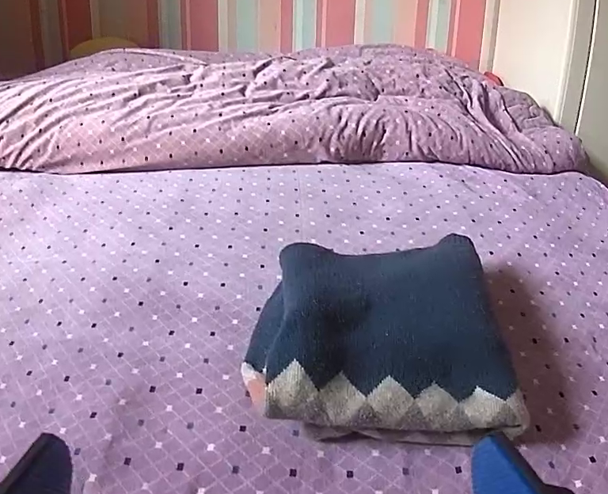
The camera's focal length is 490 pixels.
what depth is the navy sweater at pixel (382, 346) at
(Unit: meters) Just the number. 0.456
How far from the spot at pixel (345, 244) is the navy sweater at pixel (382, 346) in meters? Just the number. 0.328
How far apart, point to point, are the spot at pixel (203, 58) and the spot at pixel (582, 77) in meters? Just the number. 1.143
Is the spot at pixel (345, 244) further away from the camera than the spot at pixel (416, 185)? nope
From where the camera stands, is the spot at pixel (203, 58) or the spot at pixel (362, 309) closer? spot at pixel (362, 309)
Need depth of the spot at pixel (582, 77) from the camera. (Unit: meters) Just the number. 1.264
